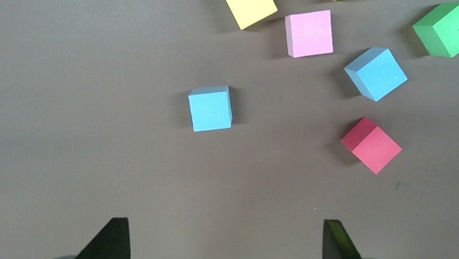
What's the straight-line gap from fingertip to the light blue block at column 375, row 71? 0.421 m
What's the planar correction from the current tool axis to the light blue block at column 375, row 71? 0.208 m to the right / 0.096 m up
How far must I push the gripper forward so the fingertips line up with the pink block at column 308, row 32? 0.345 m
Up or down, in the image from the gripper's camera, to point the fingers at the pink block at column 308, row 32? Up
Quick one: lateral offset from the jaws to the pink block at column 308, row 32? 0.103 m to the right
